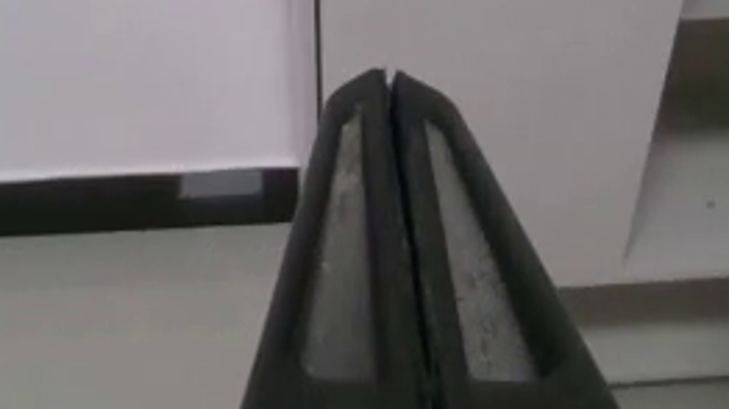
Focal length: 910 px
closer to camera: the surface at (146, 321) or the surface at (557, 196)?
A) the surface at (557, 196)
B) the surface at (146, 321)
A)
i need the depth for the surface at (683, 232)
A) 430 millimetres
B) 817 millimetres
B)
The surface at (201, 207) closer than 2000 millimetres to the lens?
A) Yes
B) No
A)
